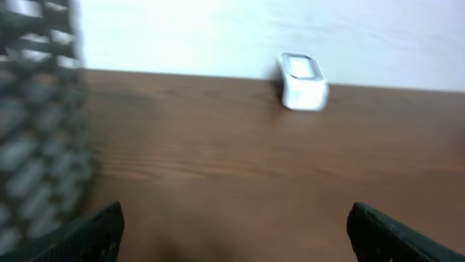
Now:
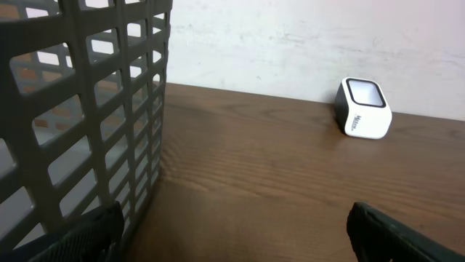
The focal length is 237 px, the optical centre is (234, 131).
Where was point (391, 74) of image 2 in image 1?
[321, 48]
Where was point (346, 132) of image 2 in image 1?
[288, 107]
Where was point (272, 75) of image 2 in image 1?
[210, 54]
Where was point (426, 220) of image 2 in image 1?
[353, 176]
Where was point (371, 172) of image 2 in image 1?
[308, 140]
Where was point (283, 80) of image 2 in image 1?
[223, 59]
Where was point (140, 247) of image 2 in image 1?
hidden
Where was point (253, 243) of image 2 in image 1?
[203, 223]
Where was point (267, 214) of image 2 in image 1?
[215, 192]
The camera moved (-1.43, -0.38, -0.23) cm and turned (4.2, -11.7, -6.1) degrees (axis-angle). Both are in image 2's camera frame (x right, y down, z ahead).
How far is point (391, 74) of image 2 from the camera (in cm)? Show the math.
In image 1: (321, 48)
Lens distortion: small
With the camera's turn undone = (321, 48) rotated by (-4.2, 11.7, 6.1) degrees = (387, 72)
Disparity in x = 387 - 391 = -4 px, too small to triangulate
Depth ~ 57.2 cm
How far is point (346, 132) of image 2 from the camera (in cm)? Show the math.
In image 1: (288, 107)
Lens distortion: small
With the camera's turn undone = (288, 107) rotated by (-4.2, 11.7, 6.1) degrees = (343, 132)
Disparity in x = 343 - 346 = -3 px, too small to triangulate
Depth ~ 48.4 cm
